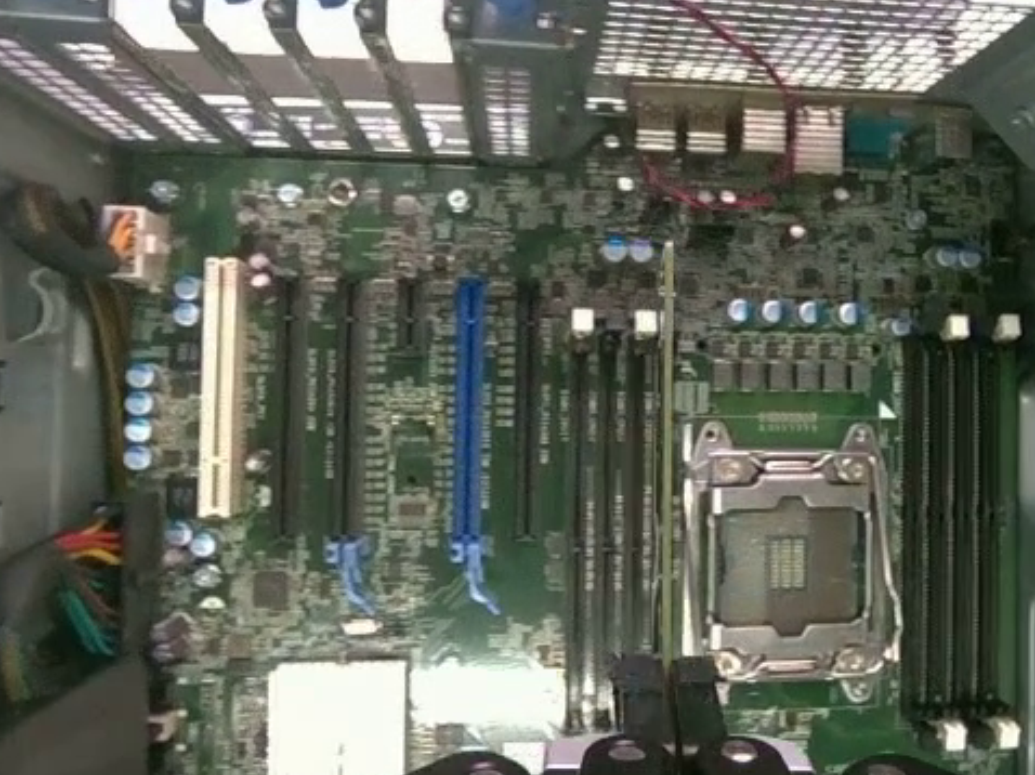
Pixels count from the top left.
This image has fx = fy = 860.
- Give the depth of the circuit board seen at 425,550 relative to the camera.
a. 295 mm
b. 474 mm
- a.
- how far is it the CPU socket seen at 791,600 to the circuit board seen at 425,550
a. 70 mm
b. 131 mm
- b.
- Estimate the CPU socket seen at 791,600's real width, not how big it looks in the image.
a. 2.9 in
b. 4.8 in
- a.
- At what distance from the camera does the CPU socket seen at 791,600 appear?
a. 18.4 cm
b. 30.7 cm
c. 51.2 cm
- b.
